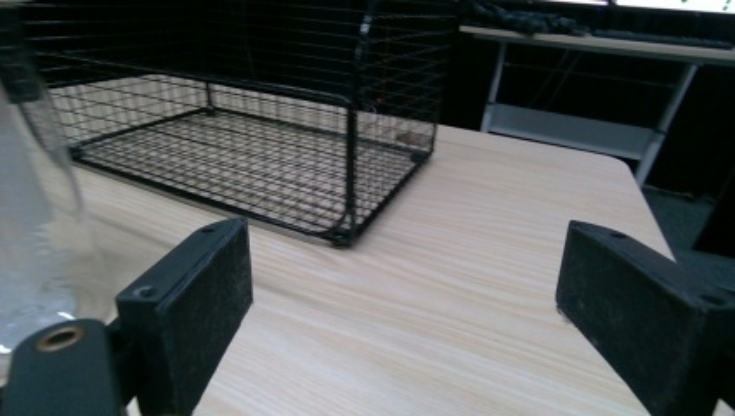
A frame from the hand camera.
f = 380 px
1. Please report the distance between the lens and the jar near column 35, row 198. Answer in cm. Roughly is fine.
15 centimeters or so.
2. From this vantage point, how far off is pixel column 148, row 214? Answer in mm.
287 millimeters.
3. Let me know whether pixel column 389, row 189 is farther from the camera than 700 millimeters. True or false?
false
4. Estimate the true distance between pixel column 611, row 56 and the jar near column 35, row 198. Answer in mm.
approx 2064 millimeters
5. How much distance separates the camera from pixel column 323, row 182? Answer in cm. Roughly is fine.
The depth is 34 centimeters.
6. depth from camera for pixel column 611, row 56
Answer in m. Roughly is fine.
Close to 1.67 meters.
